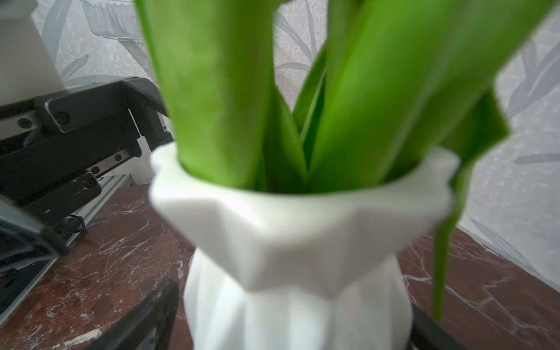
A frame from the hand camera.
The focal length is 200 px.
- the surface at <127, 183> farther than the surface at <472, 219> by: 22 centimeters.
- the surface at <94, 219> farther than the surface at <463, 311> by: 19 centimeters.
- the surface at <72, 72> farther than the surface at <52, 295> by: 22 centimeters.
- sensor-to-surface at <135, 257> distance: 33 centimeters.
